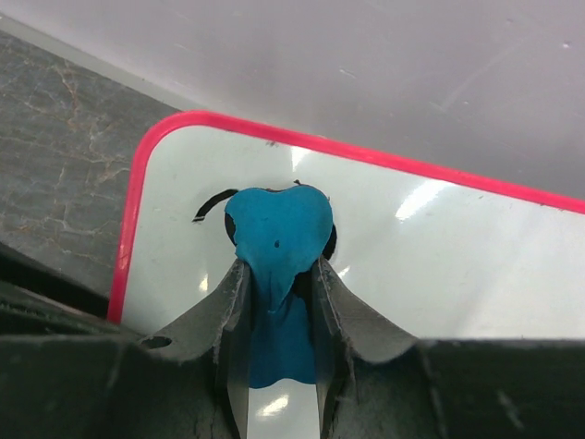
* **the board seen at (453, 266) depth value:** 165 millimeters
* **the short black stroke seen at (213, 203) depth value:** 147 millimeters
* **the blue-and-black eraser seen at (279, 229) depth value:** 135 millimeters
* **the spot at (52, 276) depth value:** 153 millimeters
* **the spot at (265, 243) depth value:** 134 millimeters
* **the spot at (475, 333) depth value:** 171 millimeters
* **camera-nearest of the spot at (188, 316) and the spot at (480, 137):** The spot at (188, 316)
